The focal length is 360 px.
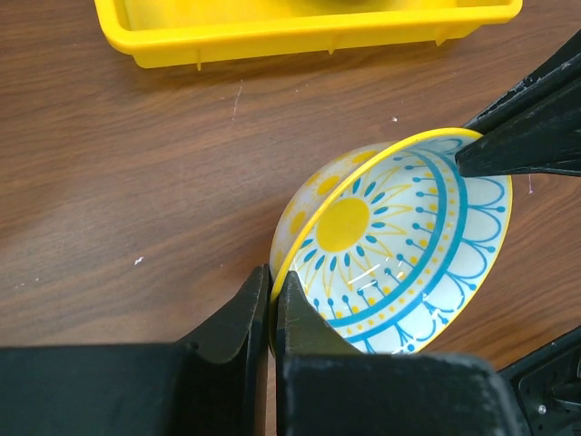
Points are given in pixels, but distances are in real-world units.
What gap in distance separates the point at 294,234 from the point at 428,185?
0.276 ft

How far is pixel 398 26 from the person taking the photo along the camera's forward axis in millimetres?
304

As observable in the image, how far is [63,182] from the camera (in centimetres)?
27.8

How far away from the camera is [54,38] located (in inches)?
11.18

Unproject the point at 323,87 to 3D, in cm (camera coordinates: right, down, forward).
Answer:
(2.6, -12.9, 34.2)

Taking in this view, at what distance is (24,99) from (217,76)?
152mm

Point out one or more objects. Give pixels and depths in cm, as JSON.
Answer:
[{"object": "bowl", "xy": [399, 254], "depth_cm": 19.1}]

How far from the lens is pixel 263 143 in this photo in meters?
0.32

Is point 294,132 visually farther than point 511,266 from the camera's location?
No

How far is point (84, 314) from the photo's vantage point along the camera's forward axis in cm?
27.5

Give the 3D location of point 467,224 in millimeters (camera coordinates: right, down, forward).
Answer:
(83, 2, 171)

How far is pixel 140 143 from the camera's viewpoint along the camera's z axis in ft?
0.97

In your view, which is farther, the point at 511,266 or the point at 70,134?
the point at 511,266

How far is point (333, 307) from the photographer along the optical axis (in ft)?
0.61

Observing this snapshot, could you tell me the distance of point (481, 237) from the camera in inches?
6.68

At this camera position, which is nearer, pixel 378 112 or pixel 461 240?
pixel 461 240

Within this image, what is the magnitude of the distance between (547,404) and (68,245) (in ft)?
1.60

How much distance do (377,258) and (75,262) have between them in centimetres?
23.3
